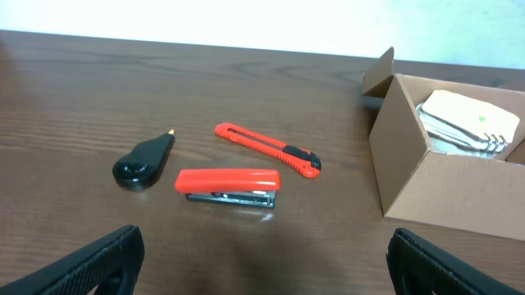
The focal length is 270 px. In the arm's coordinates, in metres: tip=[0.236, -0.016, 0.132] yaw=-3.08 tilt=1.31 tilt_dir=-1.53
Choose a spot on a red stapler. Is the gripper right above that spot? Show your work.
Red stapler: at (241, 187)
Where the gripper would land: below the picture
Offset right in the picture: about -0.013 m
Offset up in the picture: about 0.117 m
Picture right, in the arm's axes = (cos(yaw), sin(yaw)) = (cos(-3.08), sin(-3.08)) = (-0.998, -0.062)
Picture up, in the arm's axes = (-sin(yaw), cos(yaw)) = (0.062, -0.998)
Move = offset right * picture right + offset up * picture up = -0.013 * (-0.998, -0.062) + 0.117 * (0.062, -0.998) = (0.020, -0.116) m
Goal = tip + move = (0.236, -0.016) + (0.020, -0.116) = (0.256, -0.132) m
Length of the move = sqrt(0.020^2 + (-0.116)^2) = 0.118 m
Lined up (within 0.02 m)? 0.118 >= 0.02, so no
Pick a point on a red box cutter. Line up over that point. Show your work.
Red box cutter: at (299, 158)
Where the gripper would land: below the picture
Offset right in the picture: about 0.053 m
Offset up in the picture: about 0.183 m
Picture right, in the arm's axes = (cos(yaw), sin(yaw)) = (cos(-3.08), sin(-3.08)) = (-0.998, -0.062)
Picture up, in the arm's axes = (-sin(yaw), cos(yaw)) = (0.062, -0.998)
Move = offset right * picture right + offset up * picture up = 0.053 * (-0.998, -0.062) + 0.183 * (0.062, -0.998) = (-0.042, -0.186) m
Goal = tip + move = (0.236, -0.016) + (-0.042, -0.186) = (0.194, -0.202) m
Length of the move = sqrt((-0.042)^2 + (-0.186)^2) = 0.191 m
Already lined up (within 0.02 m)? 0.191 >= 0.02, so no
